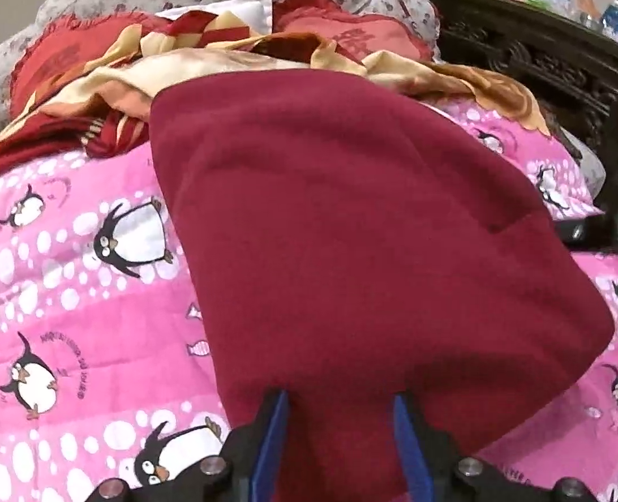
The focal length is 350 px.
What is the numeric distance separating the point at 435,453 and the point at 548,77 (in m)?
1.137

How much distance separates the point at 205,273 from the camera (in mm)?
150

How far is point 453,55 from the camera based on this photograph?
1050 mm

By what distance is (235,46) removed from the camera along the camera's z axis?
362 mm

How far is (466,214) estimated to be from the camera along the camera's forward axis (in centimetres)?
16.5

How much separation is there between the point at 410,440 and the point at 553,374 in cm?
9.7

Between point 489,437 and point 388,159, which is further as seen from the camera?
point 388,159

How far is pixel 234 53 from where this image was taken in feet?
1.056

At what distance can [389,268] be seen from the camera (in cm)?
14.2

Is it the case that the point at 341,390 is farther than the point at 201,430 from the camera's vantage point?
No

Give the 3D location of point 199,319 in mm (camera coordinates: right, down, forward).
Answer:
(-62, 37, 187)

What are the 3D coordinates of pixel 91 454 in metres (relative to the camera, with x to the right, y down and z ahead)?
(-0.117, 0.098, 0.131)

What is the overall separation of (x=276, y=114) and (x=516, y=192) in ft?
0.451

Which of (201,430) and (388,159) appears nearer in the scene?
(201,430)

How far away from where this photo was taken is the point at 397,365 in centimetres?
12.1

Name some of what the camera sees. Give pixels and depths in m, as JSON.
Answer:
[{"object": "pink penguin quilt", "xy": [41, 292], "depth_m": 0.182}, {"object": "dark red garment", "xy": [352, 236], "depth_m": 0.149}]

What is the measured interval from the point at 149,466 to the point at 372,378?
0.117 metres

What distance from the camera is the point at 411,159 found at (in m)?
0.174
